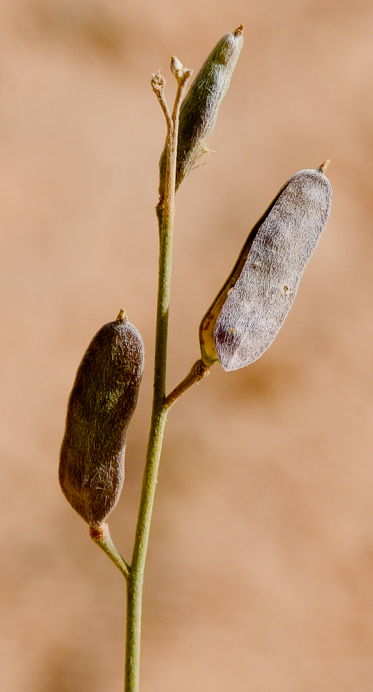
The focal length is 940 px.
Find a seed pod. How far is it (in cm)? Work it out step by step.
Pixel: (100, 420)
Edges: (84, 517), (121, 310)
Apparent size = √((121 − 84)² + (517 − 310)²) = 210 px
Real size ≈ 2.0 cm
Depth = focal length × real size ÷ apparent size = 940 × 2.0 ÷ 210 = 9.0 cm
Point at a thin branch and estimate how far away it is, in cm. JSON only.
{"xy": [109, 547], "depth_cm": 9.0}
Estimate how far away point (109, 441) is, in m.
0.088
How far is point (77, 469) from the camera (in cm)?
8.9
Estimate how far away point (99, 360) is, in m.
0.087
